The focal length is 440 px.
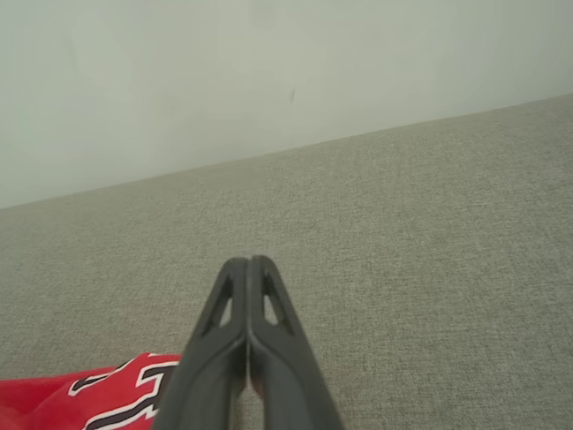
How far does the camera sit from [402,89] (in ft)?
1.678

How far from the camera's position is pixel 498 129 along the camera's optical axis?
0.344 metres

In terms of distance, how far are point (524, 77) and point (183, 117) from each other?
40.1 cm

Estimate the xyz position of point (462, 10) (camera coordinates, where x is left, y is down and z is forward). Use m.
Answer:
(-0.182, -0.212, 0.459)

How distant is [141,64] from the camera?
1.711 ft

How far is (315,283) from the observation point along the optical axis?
241mm

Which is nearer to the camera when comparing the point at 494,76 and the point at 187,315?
the point at 187,315

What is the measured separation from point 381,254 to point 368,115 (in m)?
0.321

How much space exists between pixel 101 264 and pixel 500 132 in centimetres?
31.3

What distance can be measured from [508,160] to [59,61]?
51.6 cm

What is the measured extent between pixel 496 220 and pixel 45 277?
12.16 inches

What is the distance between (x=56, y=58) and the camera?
528mm

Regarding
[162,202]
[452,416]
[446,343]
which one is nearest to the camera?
[452,416]

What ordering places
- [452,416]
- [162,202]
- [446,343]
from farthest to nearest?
[162,202]
[446,343]
[452,416]

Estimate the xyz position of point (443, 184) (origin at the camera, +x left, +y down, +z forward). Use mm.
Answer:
(-102, -20, 289)

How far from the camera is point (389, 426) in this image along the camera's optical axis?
17.3cm

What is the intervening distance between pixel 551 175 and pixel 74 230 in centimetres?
36.0

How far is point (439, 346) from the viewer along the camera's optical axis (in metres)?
0.195

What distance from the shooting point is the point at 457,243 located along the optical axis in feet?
0.791

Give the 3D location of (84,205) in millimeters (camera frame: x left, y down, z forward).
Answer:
(198, -10, 414)

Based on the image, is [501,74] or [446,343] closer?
[446,343]

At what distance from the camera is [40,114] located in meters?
0.573
